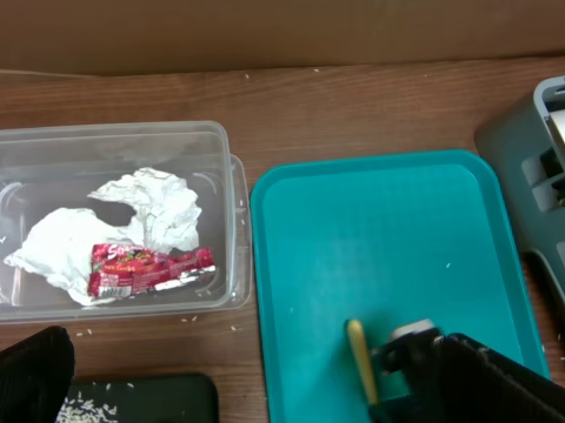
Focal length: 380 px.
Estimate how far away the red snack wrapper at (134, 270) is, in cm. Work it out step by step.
Actual size ≈ 13.0 cm
Opposite edges: (92, 270), (212, 270)
Size in the image = 212 − 92 = 120 px
Depth = focal length × actual size / size in the image = 380 × 13.0 / 120 = 41.2 cm
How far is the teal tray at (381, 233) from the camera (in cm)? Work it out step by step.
Actual size ≈ 30.5 cm
Opposite edges: (260, 300), (522, 273)
Size in the image = √((522 − 260)² + (300 − 273)²) = 263 px
Depth = focal length × actual size / size in the image = 380 × 30.5 / 263 = 44.1 cm
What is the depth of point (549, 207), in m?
0.41
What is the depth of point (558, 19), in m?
0.46
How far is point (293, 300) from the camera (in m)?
0.44
